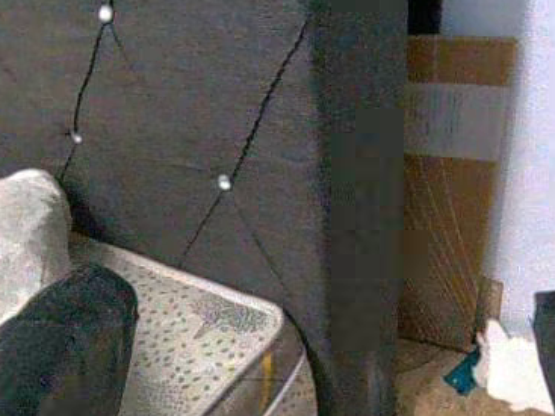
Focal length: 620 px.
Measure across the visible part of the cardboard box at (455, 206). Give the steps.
True size ≈ 50.3 cm
Opposite edges: (451, 347), (462, 38)
Size in pixels = sqrt((462 - 451)^2 + (347 - 38)^2) = 309 px
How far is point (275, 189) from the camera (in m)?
0.625
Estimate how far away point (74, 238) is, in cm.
86.9
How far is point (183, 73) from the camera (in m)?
0.615
